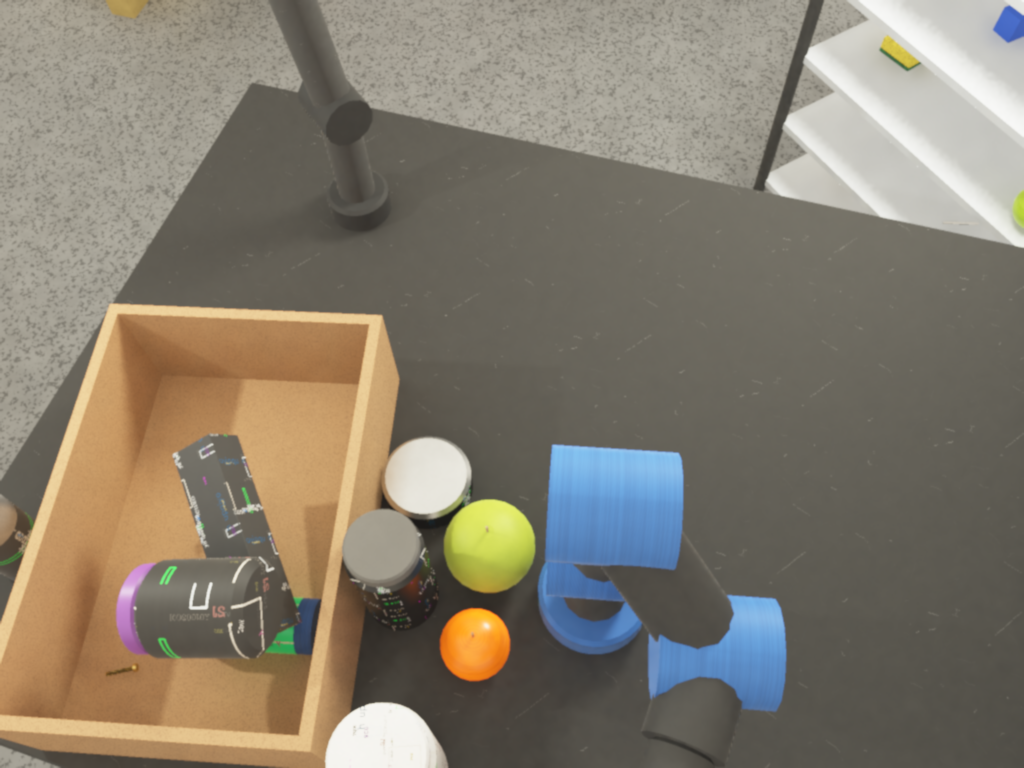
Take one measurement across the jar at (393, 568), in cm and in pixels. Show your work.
Physical size ≈ 6.1 cm
Endpoints: (354, 584), (427, 555)
Size in the image = sqrt((427 - 354)^2 + (584 - 555)^2) = 79 px
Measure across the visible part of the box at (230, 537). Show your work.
Physical size ≈ 5.5 cm
Endpoints: (203, 547), (268, 524)
Size in the image = sqrt((268 - 203)^2 + (547 - 524)^2) = 69 px
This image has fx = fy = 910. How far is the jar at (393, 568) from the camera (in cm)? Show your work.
Distance from the camera = focal length * physical size / size in the image = 910 * 6.1 / 79 = 70.3 cm
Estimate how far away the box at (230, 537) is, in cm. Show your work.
Distance from the camera = focal length * physical size / size in the image = 910 * 5.5 / 69 = 72.5 cm
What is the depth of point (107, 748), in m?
0.74
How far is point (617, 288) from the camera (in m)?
1.00
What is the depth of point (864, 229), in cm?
103.3
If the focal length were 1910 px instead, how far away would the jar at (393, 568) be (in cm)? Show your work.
Distance from the camera = focal length * physical size / size in the image = 1910 * 6.1 / 79 = 147.5 cm
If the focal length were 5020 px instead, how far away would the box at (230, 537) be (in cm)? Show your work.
Distance from the camera = focal length * physical size / size in the image = 5020 * 5.5 / 69 = 400.1 cm
